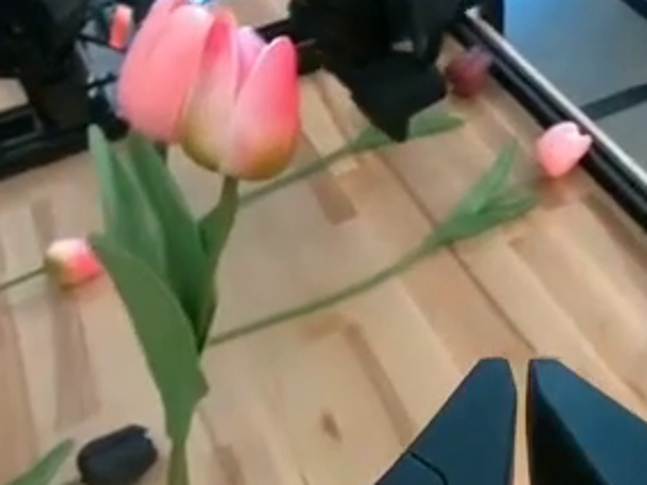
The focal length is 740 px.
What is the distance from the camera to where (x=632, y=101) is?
1.891 metres

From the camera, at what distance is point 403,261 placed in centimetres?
56.6

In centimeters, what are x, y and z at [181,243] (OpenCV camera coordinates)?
(-4.7, 0.1, 26.9)

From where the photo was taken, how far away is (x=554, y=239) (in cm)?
55.6

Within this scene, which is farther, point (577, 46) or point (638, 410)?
point (577, 46)

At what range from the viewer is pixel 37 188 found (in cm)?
70.4

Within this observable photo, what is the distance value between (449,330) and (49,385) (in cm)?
28.0

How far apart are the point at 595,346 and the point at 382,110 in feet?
0.727

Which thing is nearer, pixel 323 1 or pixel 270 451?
pixel 270 451

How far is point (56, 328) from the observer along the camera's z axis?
23.20 inches

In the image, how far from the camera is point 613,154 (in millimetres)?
580

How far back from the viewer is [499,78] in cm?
69.5

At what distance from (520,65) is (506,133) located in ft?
0.274

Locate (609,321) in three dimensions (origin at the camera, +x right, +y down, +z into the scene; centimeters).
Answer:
(20.1, 5.5, 49.7)

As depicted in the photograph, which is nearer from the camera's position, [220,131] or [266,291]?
[220,131]

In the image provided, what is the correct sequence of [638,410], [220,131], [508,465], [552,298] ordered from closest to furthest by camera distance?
[508,465], [220,131], [638,410], [552,298]

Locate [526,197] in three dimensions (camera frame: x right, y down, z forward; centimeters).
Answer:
(16.4, -3.6, 58.0)

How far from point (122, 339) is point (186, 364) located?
30.8 cm

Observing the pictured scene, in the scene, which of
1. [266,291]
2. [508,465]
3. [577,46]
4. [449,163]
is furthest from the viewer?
[577,46]

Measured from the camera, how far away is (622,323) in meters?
0.493

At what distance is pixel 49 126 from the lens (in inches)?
28.16

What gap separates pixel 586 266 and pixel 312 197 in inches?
9.19

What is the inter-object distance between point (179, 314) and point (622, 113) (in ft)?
6.073
